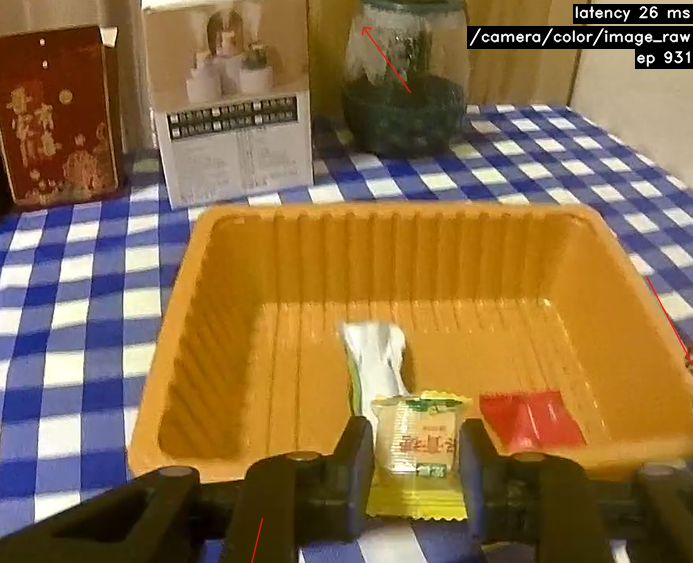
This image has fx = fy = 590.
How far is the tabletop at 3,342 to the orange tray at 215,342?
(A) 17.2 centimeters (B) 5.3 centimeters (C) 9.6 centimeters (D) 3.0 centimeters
A
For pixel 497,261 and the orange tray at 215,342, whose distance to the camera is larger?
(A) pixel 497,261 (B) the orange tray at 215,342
A
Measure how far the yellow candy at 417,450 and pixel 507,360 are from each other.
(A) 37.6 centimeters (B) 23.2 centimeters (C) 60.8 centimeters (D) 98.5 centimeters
B
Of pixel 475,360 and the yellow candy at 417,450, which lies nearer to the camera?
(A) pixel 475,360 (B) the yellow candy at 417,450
B
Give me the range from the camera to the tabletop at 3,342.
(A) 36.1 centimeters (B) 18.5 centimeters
A
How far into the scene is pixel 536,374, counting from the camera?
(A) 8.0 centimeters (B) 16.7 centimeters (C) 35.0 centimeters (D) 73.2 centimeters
C
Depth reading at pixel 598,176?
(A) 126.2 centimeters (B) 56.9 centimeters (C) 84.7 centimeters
B
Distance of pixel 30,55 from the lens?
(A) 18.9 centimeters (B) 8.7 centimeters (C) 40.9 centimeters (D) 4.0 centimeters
C
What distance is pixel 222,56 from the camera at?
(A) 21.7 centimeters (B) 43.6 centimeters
B
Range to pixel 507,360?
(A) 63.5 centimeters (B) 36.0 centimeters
B
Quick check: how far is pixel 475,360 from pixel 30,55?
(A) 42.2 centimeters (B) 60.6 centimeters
A
